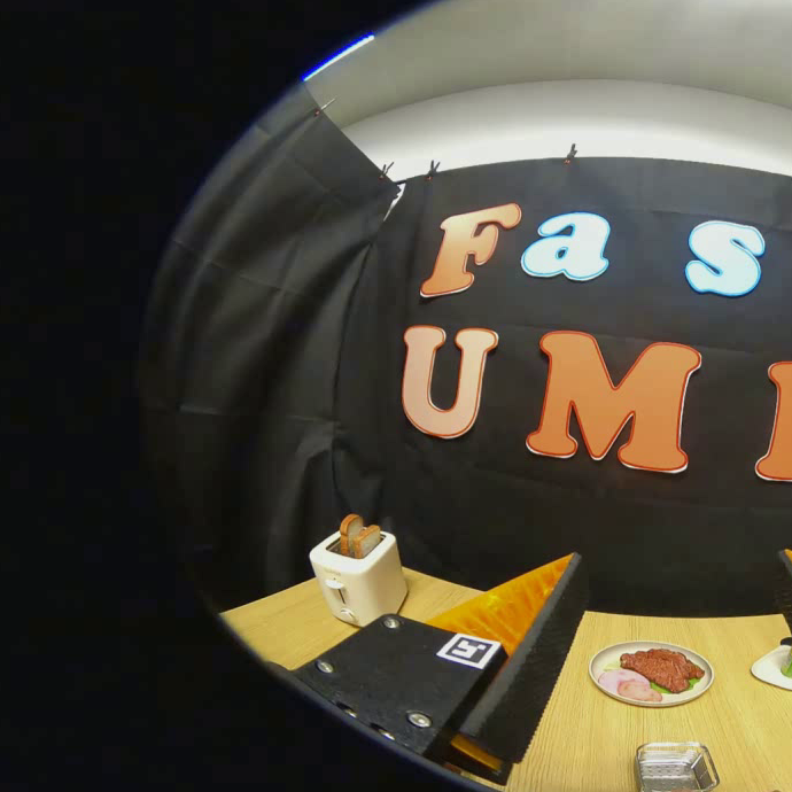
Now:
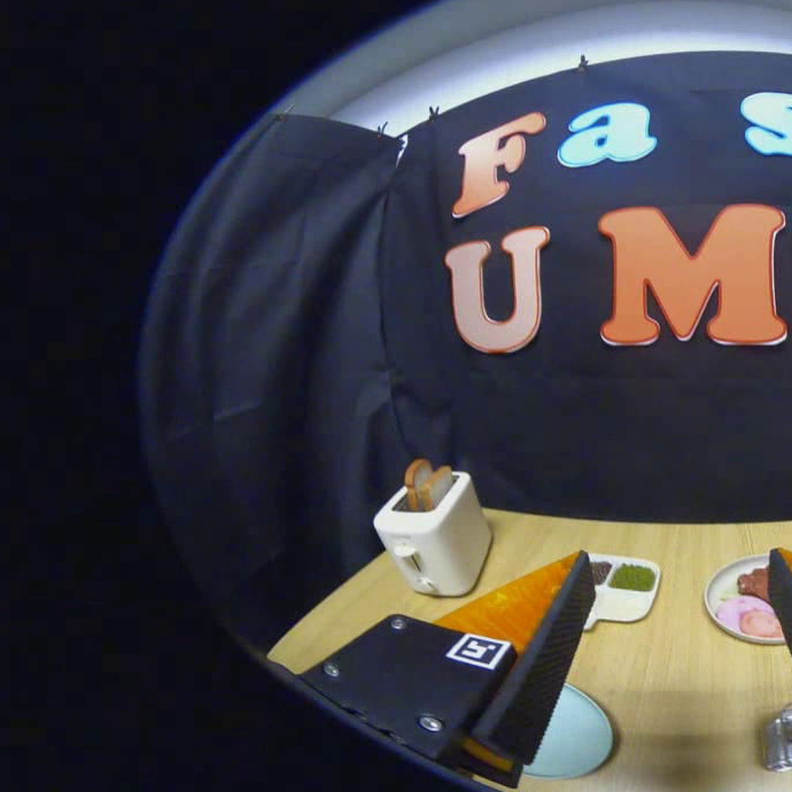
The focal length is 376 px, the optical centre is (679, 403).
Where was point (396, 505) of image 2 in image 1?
[329, 546]
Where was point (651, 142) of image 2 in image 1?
[603, 265]
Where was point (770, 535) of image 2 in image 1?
[656, 626]
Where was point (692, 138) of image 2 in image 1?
[640, 264]
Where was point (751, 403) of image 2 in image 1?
[647, 516]
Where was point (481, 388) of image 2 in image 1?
[413, 462]
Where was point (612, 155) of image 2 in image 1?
[567, 271]
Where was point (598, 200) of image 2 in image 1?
[546, 315]
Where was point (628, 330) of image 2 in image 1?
[550, 443]
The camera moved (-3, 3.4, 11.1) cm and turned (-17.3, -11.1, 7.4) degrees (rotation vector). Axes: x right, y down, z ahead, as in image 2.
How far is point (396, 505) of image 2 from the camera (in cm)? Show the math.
Same point in image 1: (329, 546)
Lens distortion: too large to triangulate
Depth ≈ 44.4 cm
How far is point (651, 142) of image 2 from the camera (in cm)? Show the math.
Same point in image 1: (603, 265)
Lens distortion: too large to triangulate
Depth ≈ 61.5 cm
